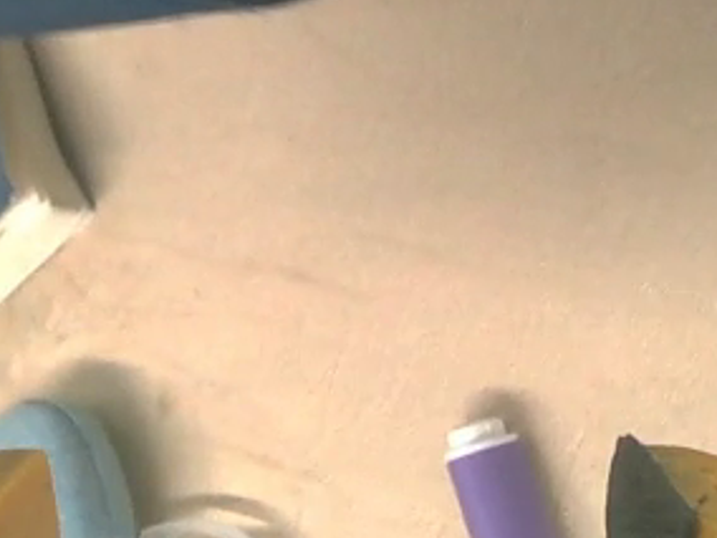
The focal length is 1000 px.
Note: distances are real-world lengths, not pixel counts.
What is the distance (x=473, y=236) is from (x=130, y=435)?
10.9 centimetres

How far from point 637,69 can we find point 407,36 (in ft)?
0.183

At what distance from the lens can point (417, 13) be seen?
0.230m

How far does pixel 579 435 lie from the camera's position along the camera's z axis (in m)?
0.205

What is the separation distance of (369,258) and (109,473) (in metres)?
0.082

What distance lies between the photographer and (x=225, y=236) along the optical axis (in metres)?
0.254

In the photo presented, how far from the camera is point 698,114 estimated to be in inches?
7.70

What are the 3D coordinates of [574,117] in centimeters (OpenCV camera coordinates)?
(4.6, -3.2, 20.9)

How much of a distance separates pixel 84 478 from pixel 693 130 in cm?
15.8

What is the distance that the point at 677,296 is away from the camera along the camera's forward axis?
0.196 meters

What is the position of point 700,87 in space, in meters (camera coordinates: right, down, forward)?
(0.068, -0.036, 0.196)

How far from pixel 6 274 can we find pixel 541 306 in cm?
15.8

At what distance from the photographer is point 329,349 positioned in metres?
0.236

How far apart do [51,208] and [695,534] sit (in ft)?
0.725

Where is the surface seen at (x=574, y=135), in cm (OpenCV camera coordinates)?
(4.5, -2.8, 20.9)

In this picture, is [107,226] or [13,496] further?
[107,226]

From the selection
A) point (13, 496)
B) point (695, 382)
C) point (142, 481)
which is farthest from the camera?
point (142, 481)

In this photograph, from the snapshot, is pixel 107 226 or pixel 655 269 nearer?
pixel 655 269

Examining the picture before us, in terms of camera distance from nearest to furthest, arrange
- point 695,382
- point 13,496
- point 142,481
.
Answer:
1. point 13,496
2. point 695,382
3. point 142,481

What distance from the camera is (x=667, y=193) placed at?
198 mm

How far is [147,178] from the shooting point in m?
0.270

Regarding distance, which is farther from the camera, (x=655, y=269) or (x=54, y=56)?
(x=54, y=56)

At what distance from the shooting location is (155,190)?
0.880ft
